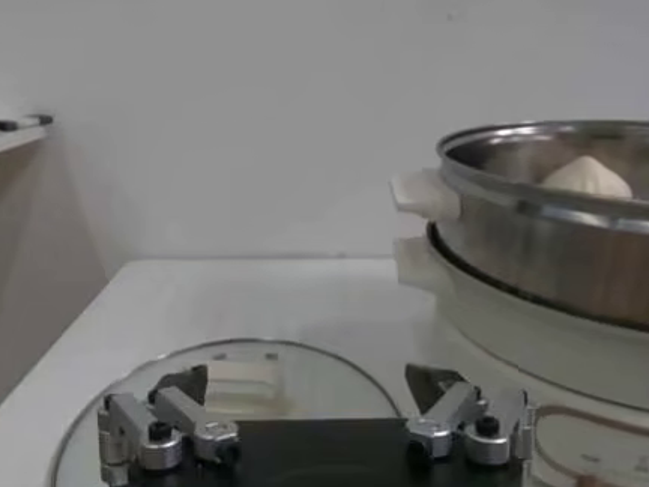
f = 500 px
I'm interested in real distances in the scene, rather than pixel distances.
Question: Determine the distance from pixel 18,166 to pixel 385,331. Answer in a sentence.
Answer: Measured point to point, pixel 18,166 and pixel 385,331 are 57.0 centimetres apart.

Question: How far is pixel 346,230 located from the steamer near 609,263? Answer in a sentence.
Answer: The 3D distance between pixel 346,230 and the steamer near 609,263 comes to 47.1 centimetres.

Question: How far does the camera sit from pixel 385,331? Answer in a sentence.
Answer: The photo places pixel 385,331 at a depth of 56.0 centimetres.

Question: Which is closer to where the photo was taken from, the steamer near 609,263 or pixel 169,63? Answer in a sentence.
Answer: Between the steamer near 609,263 and pixel 169,63, the lens is nearest to the steamer near 609,263.

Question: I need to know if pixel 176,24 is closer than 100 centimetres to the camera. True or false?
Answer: True

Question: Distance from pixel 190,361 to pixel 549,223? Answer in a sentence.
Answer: Pixel 549,223 and pixel 190,361 are 36.0 centimetres apart.

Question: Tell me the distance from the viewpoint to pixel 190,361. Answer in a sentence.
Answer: The range from the camera to pixel 190,361 is 49.6 centimetres.

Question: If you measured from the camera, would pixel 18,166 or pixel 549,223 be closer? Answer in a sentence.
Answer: In the depth comparison of pixel 18,166 and pixel 549,223, the closer one is pixel 549,223.

